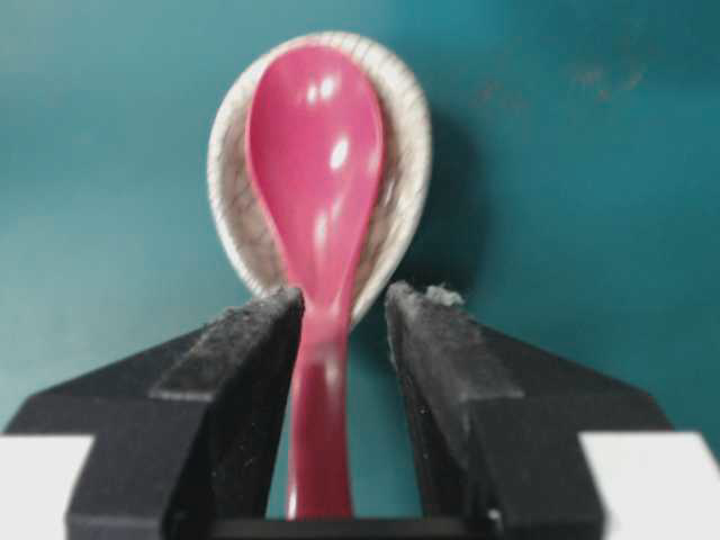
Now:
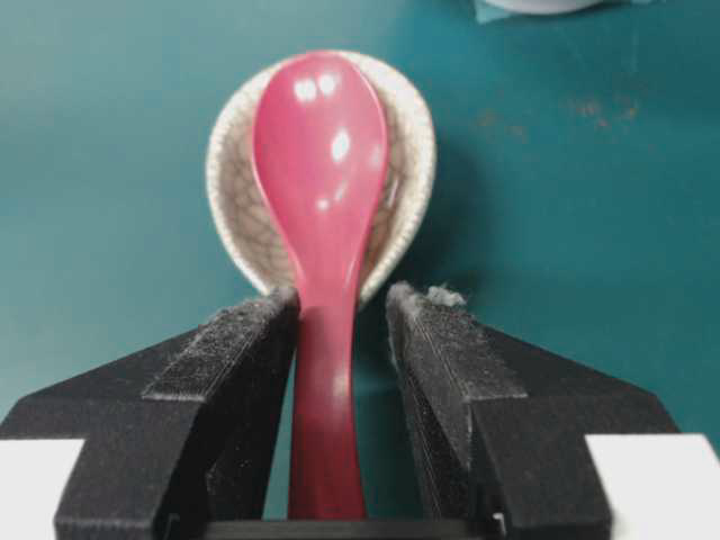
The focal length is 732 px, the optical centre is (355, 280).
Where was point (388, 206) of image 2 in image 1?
[385, 202]
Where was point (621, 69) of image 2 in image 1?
[626, 30]
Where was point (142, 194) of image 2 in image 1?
[148, 180]
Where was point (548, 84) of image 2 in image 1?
[550, 50]
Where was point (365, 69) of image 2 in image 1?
[360, 57]
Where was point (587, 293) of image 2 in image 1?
[580, 282]
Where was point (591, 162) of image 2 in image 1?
[590, 139]
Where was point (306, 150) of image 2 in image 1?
[303, 149]
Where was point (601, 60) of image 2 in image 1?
[605, 20]
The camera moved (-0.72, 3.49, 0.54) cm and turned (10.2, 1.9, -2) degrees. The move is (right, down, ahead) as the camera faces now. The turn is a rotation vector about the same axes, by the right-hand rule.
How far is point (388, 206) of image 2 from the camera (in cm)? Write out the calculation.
In image 1: (385, 202)
Lens distortion: small
Without the rotation = (385, 202) rotated by (-10.2, -1.9, 2) degrees = (361, 333)
Parallax in y = 333 - 206 = 127 px
Pixels from centre = 333 - 280 = 53 px
Depth = (focal length * move down - pixels from centre * move ahead) / parallax = (732 * 3.49 - 53 * 0.54) / 127 = (2554.68 - 28.62) / 127 = 2526.06 / 127 = 19.9 cm
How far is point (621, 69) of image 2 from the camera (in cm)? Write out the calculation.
In image 1: (626, 30)
Lens distortion: small
Without the rotation = (626, 30) rotated by (-10.2, -1.9, 2) degrees = (594, 179)
Parallax in y = 179 - 69 = 110 px
Pixels from centre = 179 - 280 = -101 px
Depth = (focal length * move down - pixels from centre * move ahead) / parallax = (732 * 3.49 - (-101) * 0.54) / 110 = (2554.68 - (-54.54)) / 110 = 2609.22 / 110 = 23.7 cm
